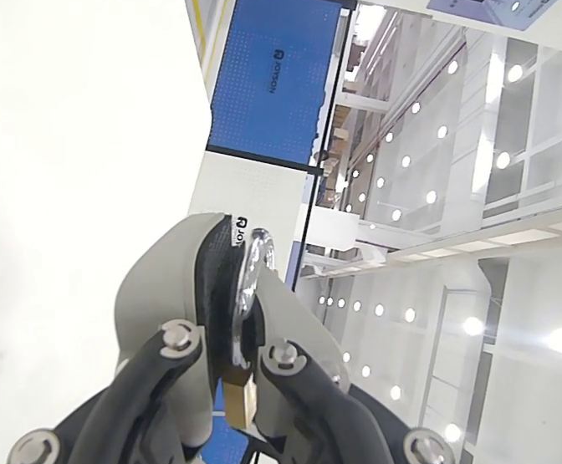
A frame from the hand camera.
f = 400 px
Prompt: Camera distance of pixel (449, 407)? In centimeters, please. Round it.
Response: 528

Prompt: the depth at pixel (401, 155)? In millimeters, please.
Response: 6488

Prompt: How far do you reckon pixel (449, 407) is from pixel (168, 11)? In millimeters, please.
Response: 5982

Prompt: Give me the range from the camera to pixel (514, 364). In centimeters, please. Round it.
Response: 462

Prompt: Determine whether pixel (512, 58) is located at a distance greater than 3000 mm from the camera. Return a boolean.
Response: true

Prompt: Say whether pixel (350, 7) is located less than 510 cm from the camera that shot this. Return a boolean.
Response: true

